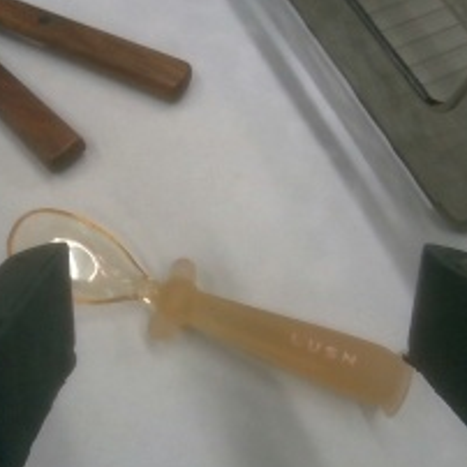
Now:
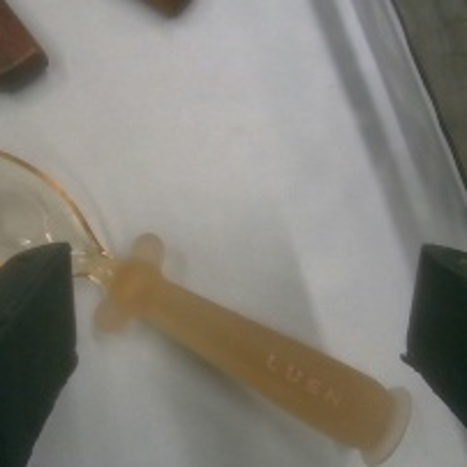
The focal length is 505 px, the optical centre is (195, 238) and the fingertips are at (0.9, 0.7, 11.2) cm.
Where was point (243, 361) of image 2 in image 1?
[271, 343]
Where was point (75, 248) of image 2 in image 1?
[125, 278]
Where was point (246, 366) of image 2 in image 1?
[273, 347]
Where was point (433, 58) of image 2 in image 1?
[377, 103]
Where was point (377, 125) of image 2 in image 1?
[345, 157]
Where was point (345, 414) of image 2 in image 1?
[361, 373]
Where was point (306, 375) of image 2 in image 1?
[324, 345]
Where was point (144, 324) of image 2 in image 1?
[188, 329]
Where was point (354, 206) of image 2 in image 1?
[339, 218]
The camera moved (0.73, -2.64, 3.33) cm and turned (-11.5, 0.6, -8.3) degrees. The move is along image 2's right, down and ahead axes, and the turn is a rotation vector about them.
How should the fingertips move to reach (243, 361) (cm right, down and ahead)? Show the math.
In image 1: (271, 343)
Lens distortion: small
Corrected for the turn = (271, 343) rotated by (11.5, -0.6, 8.3) degrees = (256, 250)
Disparity in y = 250 - 361 = -111 px
Pixels from centre = 250 - 238 = 12 px
Depth = (focal length × move down - pixels from centre × move ahead) / disparity = (505 × (-2.64) - 12 × 3.33) / (-111) = (-1333.2 - 39.96) / (-111) = -1373.16 / (-111) = 12.4 cm
Right of the camera = (x - centre x) × depth / focal length = (243 - 195) × 12.4 / 505 = 1.2 cm
Down from the camera = (y - centre y) × depth / focal length = (361 - 238) × 12.4 / 505 = 3.0 cm
Offset = (right, down, depth) - fingertips = (1.2, 3.0, 12.4) - (0.9, 0.7, 11.2) = (0.3, 2.3, 1.2) cm
Would the fingertips close on that exact spot? no
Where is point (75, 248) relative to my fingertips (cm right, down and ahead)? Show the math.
In image 1: (125, 278)
Lens distortion: small
Corrected for the turn = (125, 278) rotated by (11.5, -0.6, 8.3) degrees = (121, 166)
Disparity in y = 166 - 248 = -82 px
Pixels from centre = 166 - 238 = -72 px
Depth = (focal length × move down - pixels from centre × move ahead) / disparity = (505 × (-2.64) - (-72) × 3.33) / (-82) = (-1333.2 - (-239.76)) / (-82) = -1093.44 / (-82) = 13.3 cm
Right of the camera = (x - centre x) × depth / focal length = (75 - 195) × 13.3 / 505 = -3.2 cm
Down from the camera = (y - centre y) × depth / focal length = (248 - 238) × 13.3 / 505 = 0.3 cm
Offset = (right, down, depth) - fingertips = (-3.2, 0.3, 13.3) - (0.9, 0.7, 11.2) = (-4.1, -0.4, 2.1) cm
Would the fingertips close on that exact spot? no
